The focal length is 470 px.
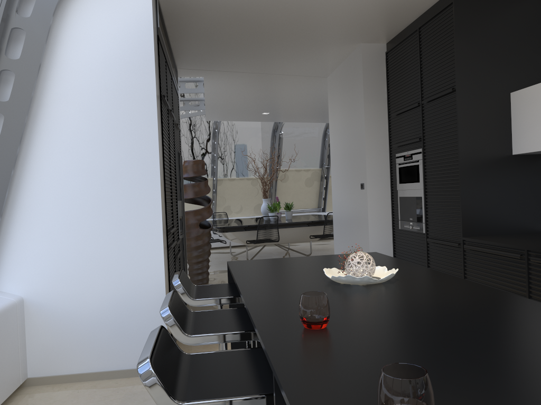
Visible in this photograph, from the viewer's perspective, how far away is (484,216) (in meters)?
3.87

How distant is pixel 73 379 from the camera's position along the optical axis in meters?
3.32

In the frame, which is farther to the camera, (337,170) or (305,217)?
(305,217)

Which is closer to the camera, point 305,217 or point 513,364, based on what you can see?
point 513,364

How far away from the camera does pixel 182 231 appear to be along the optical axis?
5307mm

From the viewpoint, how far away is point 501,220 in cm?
389

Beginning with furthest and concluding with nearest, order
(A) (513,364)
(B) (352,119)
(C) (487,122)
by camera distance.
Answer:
(B) (352,119)
(C) (487,122)
(A) (513,364)

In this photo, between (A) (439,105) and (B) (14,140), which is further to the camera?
(A) (439,105)

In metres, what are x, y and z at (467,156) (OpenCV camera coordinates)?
(1.62, -0.38, 3.84)

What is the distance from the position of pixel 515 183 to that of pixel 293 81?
12.2ft

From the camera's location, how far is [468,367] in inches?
42.6

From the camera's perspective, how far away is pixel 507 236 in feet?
12.4

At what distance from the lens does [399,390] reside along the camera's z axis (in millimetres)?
771

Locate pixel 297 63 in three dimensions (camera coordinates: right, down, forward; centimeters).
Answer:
(33, -174, 586)

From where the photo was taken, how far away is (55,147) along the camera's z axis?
3303 mm

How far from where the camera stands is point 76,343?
3.34 m

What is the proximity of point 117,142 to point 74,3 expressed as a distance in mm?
1022

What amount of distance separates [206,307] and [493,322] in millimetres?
4308

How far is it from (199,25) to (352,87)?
202cm

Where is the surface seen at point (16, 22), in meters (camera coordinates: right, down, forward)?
(-1.72, -1.22, 3.18)

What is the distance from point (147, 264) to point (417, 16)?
334 centimetres

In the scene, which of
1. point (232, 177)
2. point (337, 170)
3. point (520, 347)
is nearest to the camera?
point (520, 347)

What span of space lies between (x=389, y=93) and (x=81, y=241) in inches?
140
